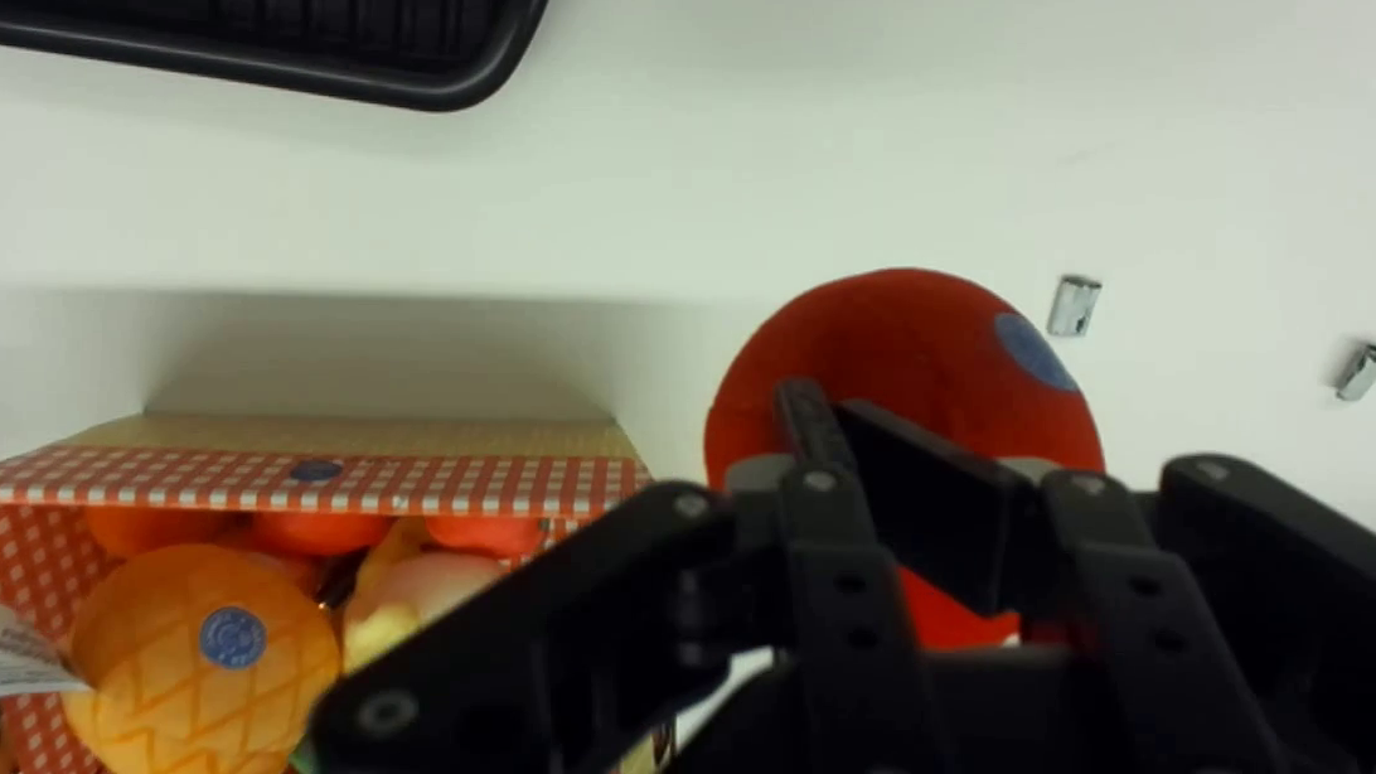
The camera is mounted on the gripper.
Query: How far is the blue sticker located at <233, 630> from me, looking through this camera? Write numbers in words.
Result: Thirty-four centimetres.
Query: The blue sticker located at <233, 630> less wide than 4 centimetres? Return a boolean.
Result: True
